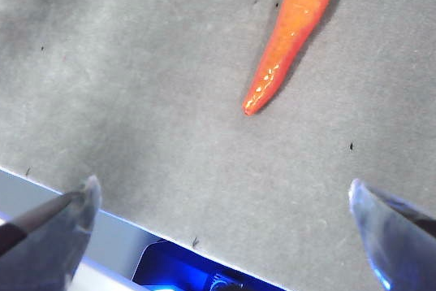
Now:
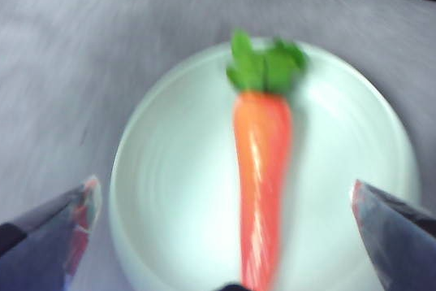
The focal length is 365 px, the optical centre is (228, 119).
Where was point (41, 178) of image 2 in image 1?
[15, 82]
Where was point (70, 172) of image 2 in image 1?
[34, 73]
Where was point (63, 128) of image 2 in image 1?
[26, 48]
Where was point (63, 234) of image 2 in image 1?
on the gripper
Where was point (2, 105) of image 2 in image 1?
out of view
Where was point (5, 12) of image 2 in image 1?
out of view
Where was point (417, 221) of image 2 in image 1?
on the gripper
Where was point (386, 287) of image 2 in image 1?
on the gripper
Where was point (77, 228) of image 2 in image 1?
on the gripper
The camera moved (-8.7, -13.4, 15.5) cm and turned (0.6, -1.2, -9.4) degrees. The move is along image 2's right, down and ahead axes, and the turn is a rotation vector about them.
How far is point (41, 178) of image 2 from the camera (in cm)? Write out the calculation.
Same point in image 1: (15, 82)
Lens distortion: small
With the camera's turn undone = (15, 82) rotated by (-0.6, 1.2, 9.4) degrees = (34, 53)
Disparity in y = 53 − 178 = -125 px
Pixels from centre = 53 − 119 = -66 px
Depth = (focal length × move down − pixels from centre × move ahead) / disparity = (365 × (-13.4) − (-66) × 15.5) / (-125) = (-4891 − (-1023)) / (-125) = -3868 / (-125) = 30.9 cm
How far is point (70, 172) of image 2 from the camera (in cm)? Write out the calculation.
Same point in image 1: (34, 73)
Lens distortion: small
With the camera's turn undone = (34, 73) rotated by (-0.6, 1.2, 9.4) degrees = (54, 47)
Disparity in y = 47 − 172 = -125 px
Pixels from centre = 47 − 119 = -72 px
Depth = (focal length × move down − pixels from centre × move ahead) / disparity = (365 × (-13.4) − (-72) × 15.5) / (-125) = (-4891 − (-1116)) / (-125) = -3775 / (-125) = 30.2 cm
